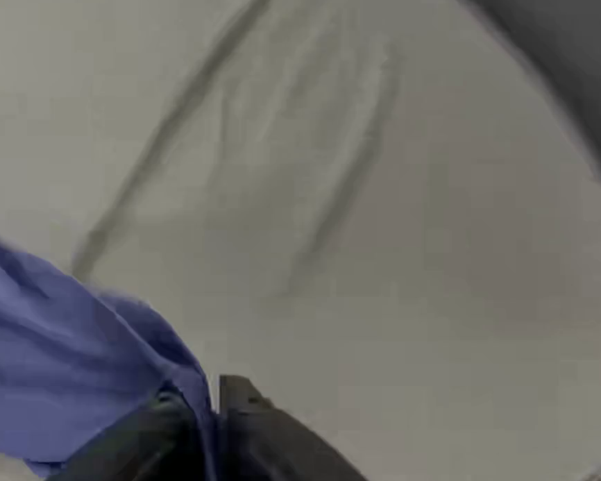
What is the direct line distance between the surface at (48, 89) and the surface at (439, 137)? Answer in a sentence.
A straight line from the surface at (48, 89) to the surface at (439, 137) would be 49.3 cm long.

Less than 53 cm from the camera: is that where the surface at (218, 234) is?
yes

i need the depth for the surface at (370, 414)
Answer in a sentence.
In camera coordinates, the surface at (370, 414) has a depth of 30.1 cm.

